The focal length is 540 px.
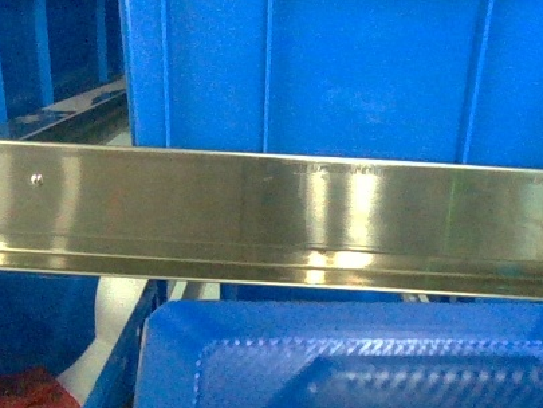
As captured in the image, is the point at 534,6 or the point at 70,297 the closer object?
the point at 534,6

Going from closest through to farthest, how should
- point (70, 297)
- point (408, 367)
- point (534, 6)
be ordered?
1. point (408, 367)
2. point (534, 6)
3. point (70, 297)

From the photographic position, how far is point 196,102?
0.354m

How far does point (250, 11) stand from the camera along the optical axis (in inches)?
13.03

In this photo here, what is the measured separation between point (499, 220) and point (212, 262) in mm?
190

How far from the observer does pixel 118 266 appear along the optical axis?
365mm

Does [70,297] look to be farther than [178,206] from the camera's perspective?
Yes

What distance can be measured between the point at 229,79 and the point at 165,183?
77mm

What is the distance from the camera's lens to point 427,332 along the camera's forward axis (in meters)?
0.082

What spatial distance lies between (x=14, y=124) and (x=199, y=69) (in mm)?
172

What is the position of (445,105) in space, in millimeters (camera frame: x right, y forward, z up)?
(112, 351, 63)

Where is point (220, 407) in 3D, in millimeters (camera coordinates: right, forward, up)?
(-7, 77, -29)

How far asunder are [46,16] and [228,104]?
25.6 cm

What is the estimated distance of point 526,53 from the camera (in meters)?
0.338

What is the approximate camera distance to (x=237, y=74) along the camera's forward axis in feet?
1.134

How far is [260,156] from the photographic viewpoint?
34.1cm

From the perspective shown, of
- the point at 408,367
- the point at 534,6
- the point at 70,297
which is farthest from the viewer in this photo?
the point at 70,297

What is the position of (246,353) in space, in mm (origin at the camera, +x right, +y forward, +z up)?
(-4, 83, -23)

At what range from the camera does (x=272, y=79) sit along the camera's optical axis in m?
0.346

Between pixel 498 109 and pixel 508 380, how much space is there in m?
0.315

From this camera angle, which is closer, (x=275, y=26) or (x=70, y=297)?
(x=275, y=26)

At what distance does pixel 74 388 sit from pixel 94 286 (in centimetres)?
17.9

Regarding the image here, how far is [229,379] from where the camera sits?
0.262 ft
